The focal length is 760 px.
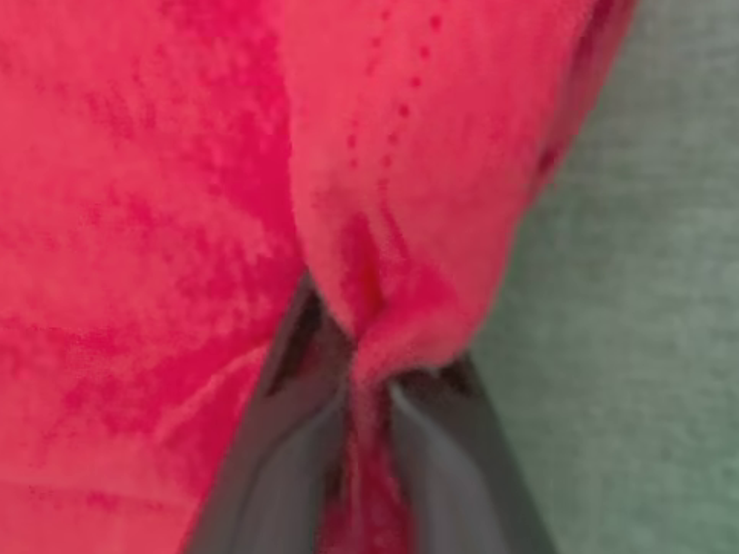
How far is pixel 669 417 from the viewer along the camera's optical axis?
86mm

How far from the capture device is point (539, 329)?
0.088 meters

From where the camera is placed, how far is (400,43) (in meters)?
0.076

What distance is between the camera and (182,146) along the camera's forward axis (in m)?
0.095

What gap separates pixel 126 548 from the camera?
115 mm

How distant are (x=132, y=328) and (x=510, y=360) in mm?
52

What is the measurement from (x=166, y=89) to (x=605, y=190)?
5.5cm

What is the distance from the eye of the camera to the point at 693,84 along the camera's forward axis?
0.076 meters

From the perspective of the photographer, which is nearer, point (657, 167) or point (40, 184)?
point (657, 167)

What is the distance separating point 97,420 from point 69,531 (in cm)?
2.4

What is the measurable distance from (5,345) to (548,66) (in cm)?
8.7

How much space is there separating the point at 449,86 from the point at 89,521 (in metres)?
0.087

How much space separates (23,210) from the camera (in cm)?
10.6

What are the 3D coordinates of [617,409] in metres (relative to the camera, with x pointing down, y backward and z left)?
(0.015, -0.087, -0.028)

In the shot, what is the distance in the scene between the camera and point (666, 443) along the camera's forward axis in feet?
0.284

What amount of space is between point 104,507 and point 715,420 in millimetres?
86

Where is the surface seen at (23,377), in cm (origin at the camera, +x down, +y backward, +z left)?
(1.5, -11.0, 5.1)

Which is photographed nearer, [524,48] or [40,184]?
[524,48]

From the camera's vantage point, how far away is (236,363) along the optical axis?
10.0 centimetres

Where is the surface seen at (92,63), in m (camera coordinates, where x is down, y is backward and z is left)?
(-0.028, -0.096, 0.036)
